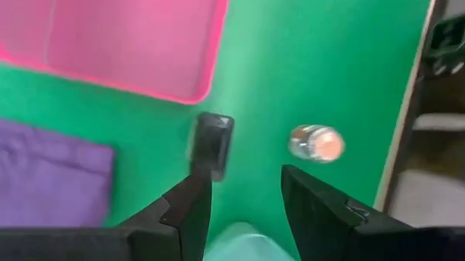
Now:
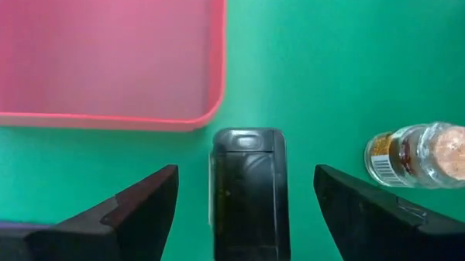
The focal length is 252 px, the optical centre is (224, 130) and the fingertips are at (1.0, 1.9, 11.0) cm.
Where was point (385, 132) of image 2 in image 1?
[304, 125]
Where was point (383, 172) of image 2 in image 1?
[295, 148]
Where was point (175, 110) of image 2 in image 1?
[173, 90]
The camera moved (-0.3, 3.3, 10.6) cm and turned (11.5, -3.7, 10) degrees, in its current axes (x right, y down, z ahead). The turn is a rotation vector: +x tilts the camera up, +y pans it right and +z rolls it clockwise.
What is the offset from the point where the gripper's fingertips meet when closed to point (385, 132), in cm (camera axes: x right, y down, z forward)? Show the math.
Match in image 1: (304, 125)
Lens distortion: small
With the camera's turn undone = (304, 125) rotated by (-11.5, 3.7, -10) degrees = (326, 160)
Shift in x = 326 − 385 = -59 px
Pixels from centre = 326 − 224 = 102 px
Depth = (focal length × move right − pixels from centre × move ahead) / shift = (252 × (-0.3) − 102 × 10.6) / (-59) = (-75.6 − 1081.2) / (-59) = -1156.8 / (-59) = 19.6 cm
Right of the camera = (x − centre x) × depth / focal length = (385 − 224) × 19.6 / 252 = 12.5 cm
Down from the camera = (y − centre y) × depth / focal length = (132 − 130) × 19.6 / 252 = 0.2 cm
Offset = (right, down, depth) − fingertips = (12.5, 0.2, 19.6) − (1.0, 1.9, 11.0) = (11.5, -1.7, 8.6) cm
Would the fingertips close on that exact spot? no
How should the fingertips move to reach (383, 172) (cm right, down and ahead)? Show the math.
Match in image 1: (295, 148)
Lens distortion: small
With the camera's turn undone = (295, 148) rotated by (-11.5, 3.7, -10) degrees = (322, 186)
Shift in x = 322 − 383 = -61 px
Pixels from centre = 322 − 224 = 98 px
Depth = (focal length × move right − pixels from centre × move ahead) / shift = (252 × (-0.3) − 98 × 10.6) / (-61) = (-75.6 − 1038.8) / (-61) = -1114.4 / (-61) = 18.3 cm
Right of the camera = (x − centre x) × depth / focal length = (383 − 224) × 18.3 / 252 = 11.5 cm
Down from the camera = (y − centre y) × depth / focal length = (172 − 130) × 18.3 / 252 = 3.1 cm
Offset = (right, down, depth) − fingertips = (11.5, 3.1, 18.3) − (1.0, 1.9, 11.0) = (10.5, 1.2, 7.3) cm
Would the fingertips close on that exact spot? no
